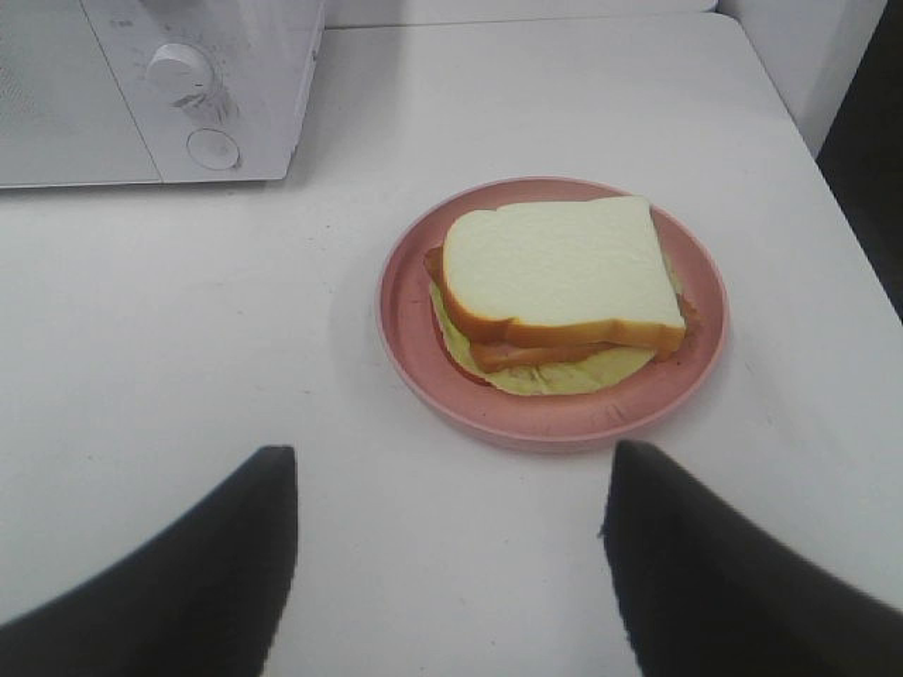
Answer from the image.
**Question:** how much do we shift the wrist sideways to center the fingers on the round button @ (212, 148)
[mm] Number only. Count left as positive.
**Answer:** 160

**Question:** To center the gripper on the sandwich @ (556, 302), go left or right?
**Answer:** right

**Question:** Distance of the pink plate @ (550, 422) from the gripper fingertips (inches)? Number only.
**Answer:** 11.1

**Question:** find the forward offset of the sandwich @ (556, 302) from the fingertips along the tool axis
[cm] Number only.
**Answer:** 26.7

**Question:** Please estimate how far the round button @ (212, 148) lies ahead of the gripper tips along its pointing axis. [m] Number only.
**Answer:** 0.411

